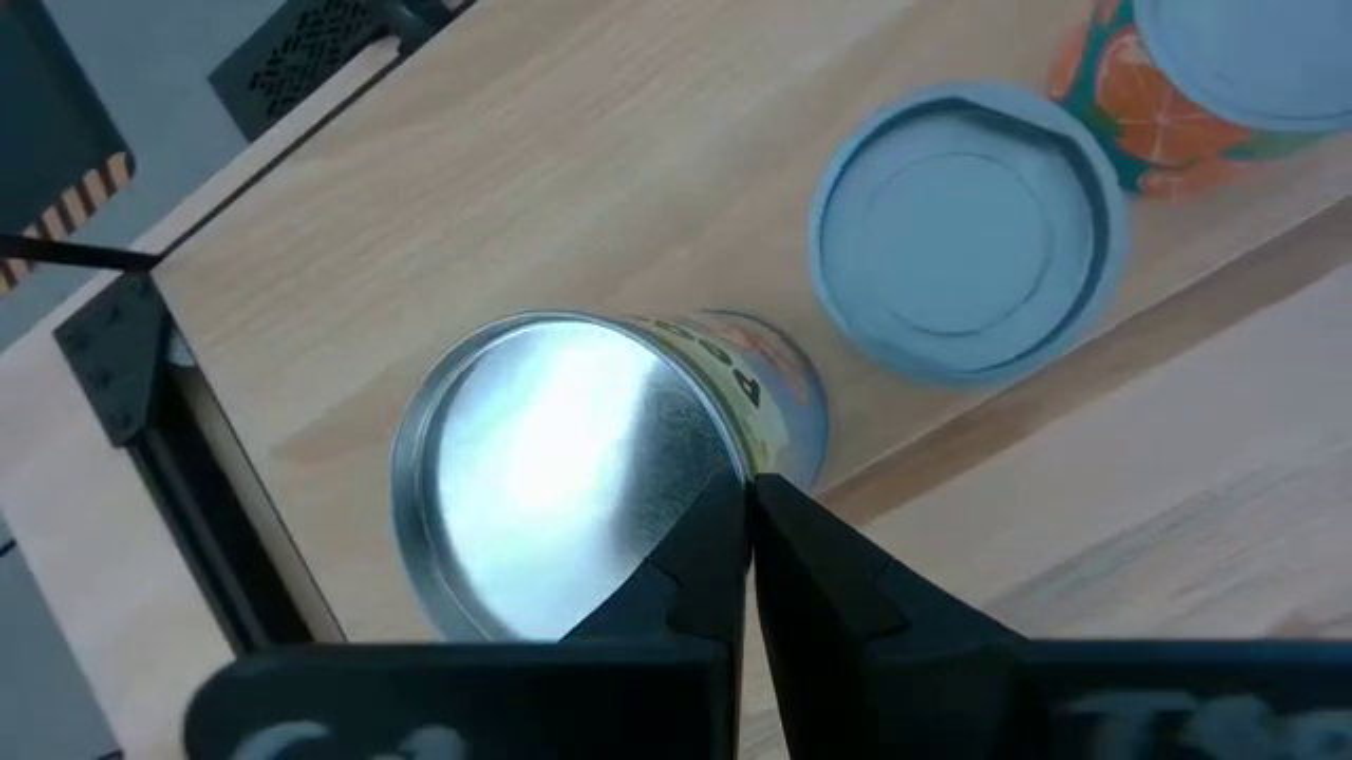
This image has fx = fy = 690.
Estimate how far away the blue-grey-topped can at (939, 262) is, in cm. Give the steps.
True span ≈ 6.5 cm
Endpoints: (857, 345), (1078, 124)
Apparent span = √((1078 − 857)² + (345 − 124)²) = 313 px
Distance = focal length × true span / apparent span = 690 × 6.5 / 313 = 14.3 cm
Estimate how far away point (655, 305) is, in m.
0.22
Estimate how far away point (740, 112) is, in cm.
21.4
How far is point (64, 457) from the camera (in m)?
0.33
